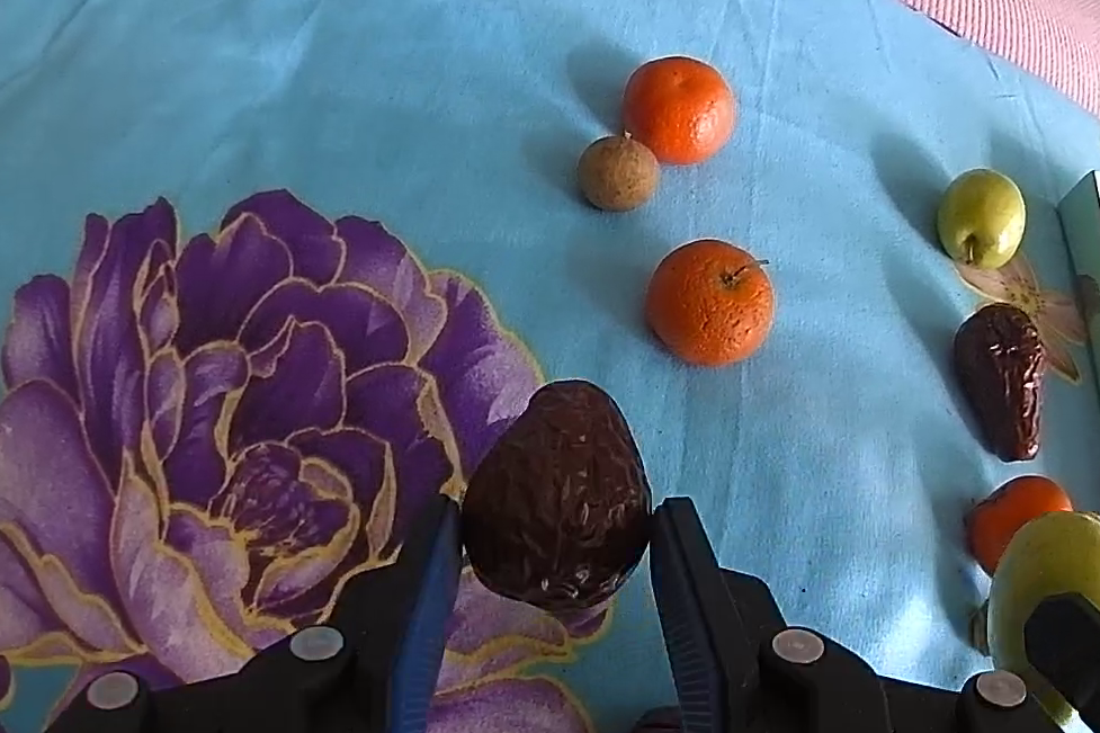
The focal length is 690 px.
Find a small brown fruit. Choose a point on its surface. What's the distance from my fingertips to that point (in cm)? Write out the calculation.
Where the fingertips would meet: at (546, 512), depth ≈ 13.1 cm
Small brown fruit: at (620, 176), depth ≈ 20.6 cm
Forward = object depth - fingertip depth = 20.6 - 13.1 = 7.5 cm
Right of the fingertips ≈ 2.2 cm
Down from the fingertips ≈ -8.2 cm
Total distance = √(forward² + right² + down²) = √(7.5² + 2.2² + (-8.2)²) = 11.3 cm
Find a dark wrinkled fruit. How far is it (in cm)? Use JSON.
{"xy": [557, 511], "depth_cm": 11.6}
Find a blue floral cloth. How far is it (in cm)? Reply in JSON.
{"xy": [176, 247], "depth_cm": 17.4}
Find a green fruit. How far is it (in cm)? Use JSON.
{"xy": [983, 206], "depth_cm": 23.1}
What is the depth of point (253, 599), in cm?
14.0
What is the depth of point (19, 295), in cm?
15.4
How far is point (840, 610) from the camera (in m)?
0.168
